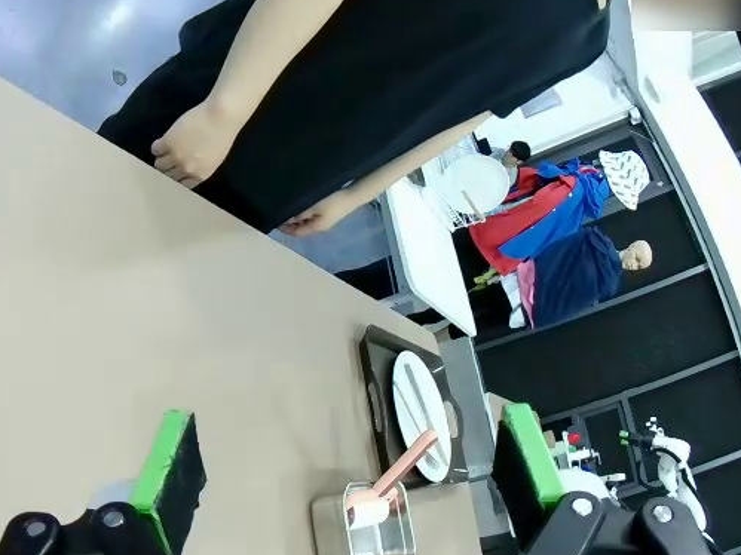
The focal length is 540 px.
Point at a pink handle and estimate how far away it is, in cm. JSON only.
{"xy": [406, 463], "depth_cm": 64.4}
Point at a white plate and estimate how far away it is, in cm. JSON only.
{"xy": [419, 404], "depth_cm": 99.9}
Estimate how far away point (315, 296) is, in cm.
81.9
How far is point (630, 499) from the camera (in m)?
3.93
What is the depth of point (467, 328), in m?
1.67
